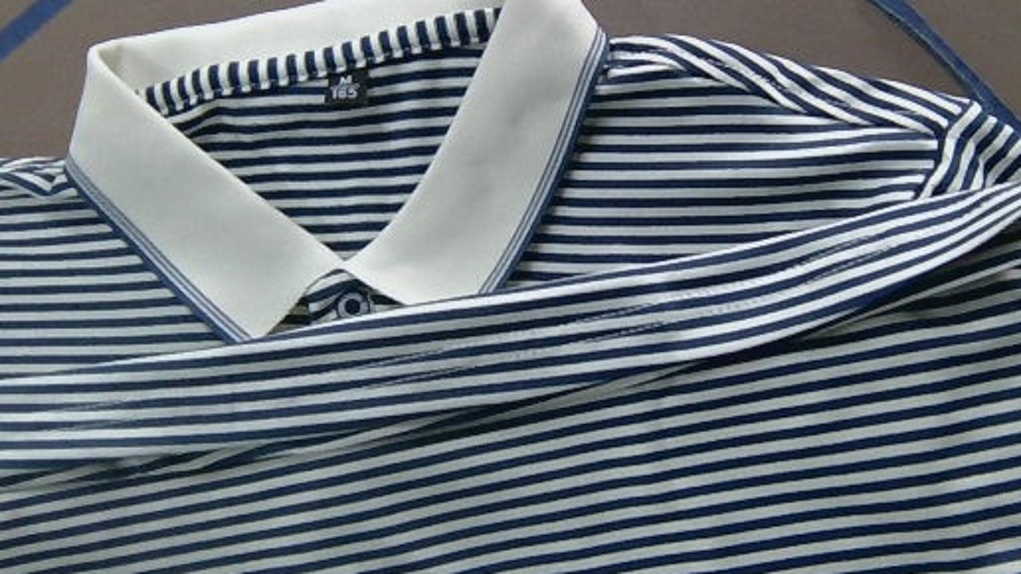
Question: If the photo were rotated a quarter turn clockwise, would the collar end up nearer the top or bottom? Answer in JSON.
Answer: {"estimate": "top"}

Question: After spinning the image half a turn, is the collar on the right-hand side? Answer in JSON.
Answer: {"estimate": "yes"}

